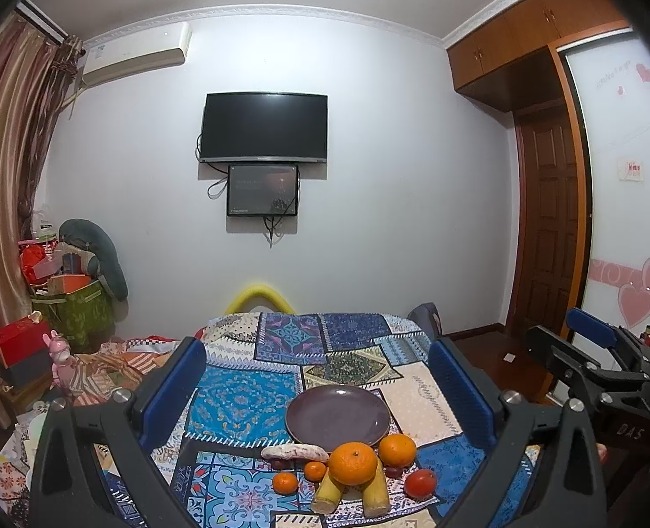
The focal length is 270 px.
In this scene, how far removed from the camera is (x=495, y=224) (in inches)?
74.75

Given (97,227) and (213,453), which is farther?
(97,227)

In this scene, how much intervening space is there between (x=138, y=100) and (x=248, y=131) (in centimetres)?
87.4

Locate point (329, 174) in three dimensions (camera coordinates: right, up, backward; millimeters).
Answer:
(28, 540, -1546)

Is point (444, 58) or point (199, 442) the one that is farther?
point (444, 58)

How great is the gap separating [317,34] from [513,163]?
1915 mm

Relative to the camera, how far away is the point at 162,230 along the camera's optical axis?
1381 mm

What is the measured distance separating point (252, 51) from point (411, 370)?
1.928 meters

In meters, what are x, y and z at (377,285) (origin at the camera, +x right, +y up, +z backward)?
(0.346, -0.140, -1.734)

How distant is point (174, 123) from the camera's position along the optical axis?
1.286 meters

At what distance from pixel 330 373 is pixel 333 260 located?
1.035 m

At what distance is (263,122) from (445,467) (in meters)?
1.634

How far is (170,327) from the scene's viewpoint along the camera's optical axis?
4.840 ft

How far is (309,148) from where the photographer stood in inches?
56.21

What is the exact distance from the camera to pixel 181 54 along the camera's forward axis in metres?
1.112

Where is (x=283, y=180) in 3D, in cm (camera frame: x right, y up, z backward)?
(-22.8, 46.4, -142.4)

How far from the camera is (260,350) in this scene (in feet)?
2.289

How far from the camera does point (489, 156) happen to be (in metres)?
1.789

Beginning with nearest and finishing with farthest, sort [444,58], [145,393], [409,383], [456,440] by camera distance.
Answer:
[145,393] → [456,440] → [409,383] → [444,58]

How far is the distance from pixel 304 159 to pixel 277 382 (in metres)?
1.216

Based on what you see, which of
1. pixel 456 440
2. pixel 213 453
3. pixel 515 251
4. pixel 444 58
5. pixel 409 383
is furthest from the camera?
pixel 515 251

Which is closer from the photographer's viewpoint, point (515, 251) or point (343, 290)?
point (343, 290)

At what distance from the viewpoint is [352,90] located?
4.855 ft
